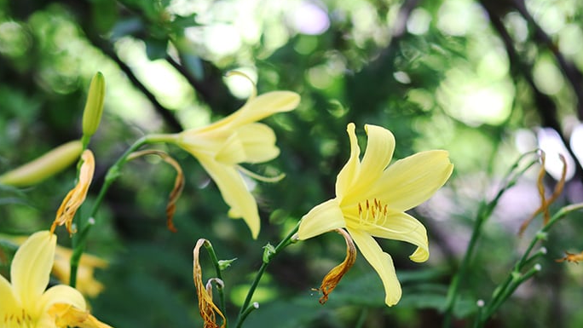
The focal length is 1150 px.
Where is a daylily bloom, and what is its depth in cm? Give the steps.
Position in the image: (379, 203)
Edge pixels: (331, 289), (392, 135)
Span in the image = sqrt((392 - 331)^2 + (289 - 135)^2) = 166 px
Real span: about 10.0 cm
Distance from the camera = focal length * real span / span in the image = 1150 * 10.0 / 166 = 69.3 cm
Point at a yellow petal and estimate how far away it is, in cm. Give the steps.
Position in the image: (260, 109)
Edge pixels: (205, 127), (299, 95)
Span in the image = sqrt((299 - 205)^2 + (127 - 95)^2) = 99 px
Real span: about 6.5 cm
Distance from the camera = focal length * real span / span in the image = 1150 * 6.5 / 99 = 75.5 cm
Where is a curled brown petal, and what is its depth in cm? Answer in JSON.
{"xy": [207, 313], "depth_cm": 65.1}
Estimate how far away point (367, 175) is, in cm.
68.5
